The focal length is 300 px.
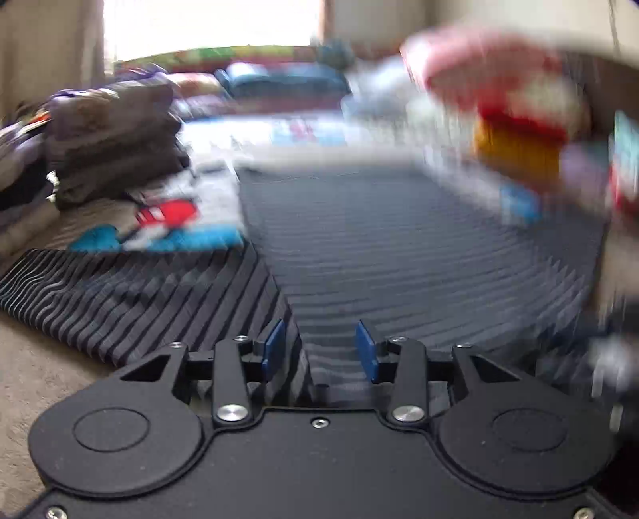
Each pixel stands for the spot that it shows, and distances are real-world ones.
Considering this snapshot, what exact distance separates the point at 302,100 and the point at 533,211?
1.11m

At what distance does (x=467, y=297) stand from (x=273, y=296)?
133 mm

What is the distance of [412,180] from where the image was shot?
39.4cm

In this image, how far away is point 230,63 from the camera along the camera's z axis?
4.397 feet

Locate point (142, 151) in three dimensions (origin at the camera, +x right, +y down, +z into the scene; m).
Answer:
(-0.296, -0.176, 0.406)

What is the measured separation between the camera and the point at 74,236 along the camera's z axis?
27.1 centimetres

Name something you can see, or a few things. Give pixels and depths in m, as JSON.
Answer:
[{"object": "cartoon-print blanket", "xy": [171, 224], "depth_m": 0.284}, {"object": "striped shirt", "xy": [399, 256], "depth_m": 0.232}]

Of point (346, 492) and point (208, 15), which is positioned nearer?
point (346, 492)

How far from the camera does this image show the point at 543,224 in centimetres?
29.1

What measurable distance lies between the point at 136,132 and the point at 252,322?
0.41 meters

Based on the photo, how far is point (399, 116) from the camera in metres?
1.04

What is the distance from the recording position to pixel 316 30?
4.700 feet

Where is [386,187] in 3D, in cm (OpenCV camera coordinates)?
(8.4, -8.9, 36.6)

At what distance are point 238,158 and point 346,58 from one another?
1458mm

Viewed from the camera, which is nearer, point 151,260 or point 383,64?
point 151,260

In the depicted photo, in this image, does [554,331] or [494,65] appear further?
[494,65]

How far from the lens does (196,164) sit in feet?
1.56

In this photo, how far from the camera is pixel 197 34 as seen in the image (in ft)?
4.14
